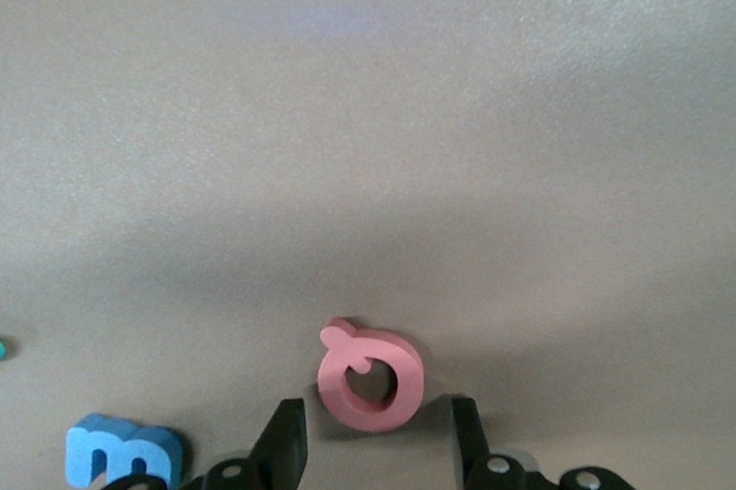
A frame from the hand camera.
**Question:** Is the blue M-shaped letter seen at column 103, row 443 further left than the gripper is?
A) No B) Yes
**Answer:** B

